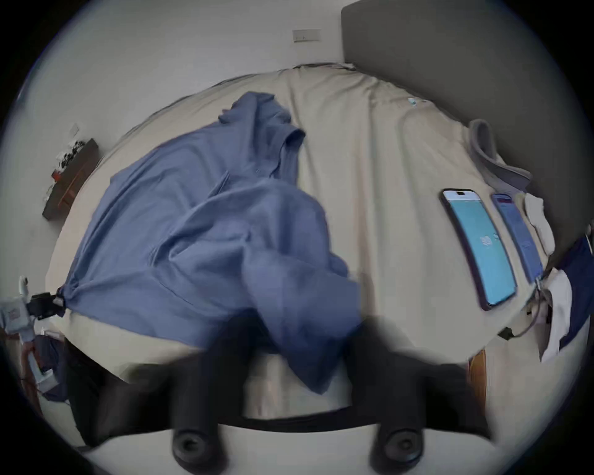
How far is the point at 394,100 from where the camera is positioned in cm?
35.7

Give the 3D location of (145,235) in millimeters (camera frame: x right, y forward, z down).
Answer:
(-220, 194, -4)

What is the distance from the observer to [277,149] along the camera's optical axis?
0.762ft

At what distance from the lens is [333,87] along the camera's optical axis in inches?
17.19

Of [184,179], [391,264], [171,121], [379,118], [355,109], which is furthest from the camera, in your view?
[171,121]

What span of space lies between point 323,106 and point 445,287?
419mm

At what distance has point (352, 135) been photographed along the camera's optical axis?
0.253 m

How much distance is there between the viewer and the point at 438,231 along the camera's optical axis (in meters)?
0.155

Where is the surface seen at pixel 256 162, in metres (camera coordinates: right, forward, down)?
(-0.057, 0.232, -0.107)

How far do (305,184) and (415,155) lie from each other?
187mm

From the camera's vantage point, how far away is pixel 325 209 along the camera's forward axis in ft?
0.599

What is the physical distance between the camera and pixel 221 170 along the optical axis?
0.788 feet

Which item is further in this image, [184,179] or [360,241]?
[184,179]

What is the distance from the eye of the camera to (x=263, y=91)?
0.479 m

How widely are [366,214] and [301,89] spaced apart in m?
0.534

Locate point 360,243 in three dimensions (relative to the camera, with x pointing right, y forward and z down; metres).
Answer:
(0.059, 0.158, 0.005)

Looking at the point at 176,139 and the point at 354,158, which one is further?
the point at 176,139

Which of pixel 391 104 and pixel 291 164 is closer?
pixel 291 164

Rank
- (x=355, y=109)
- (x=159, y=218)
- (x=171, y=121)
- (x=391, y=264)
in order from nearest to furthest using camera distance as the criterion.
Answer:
(x=391, y=264), (x=159, y=218), (x=355, y=109), (x=171, y=121)

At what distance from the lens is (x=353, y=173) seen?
206mm

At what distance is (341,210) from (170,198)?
10.04 inches

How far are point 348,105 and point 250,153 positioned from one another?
0.929ft

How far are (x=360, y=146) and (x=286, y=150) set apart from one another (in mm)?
112
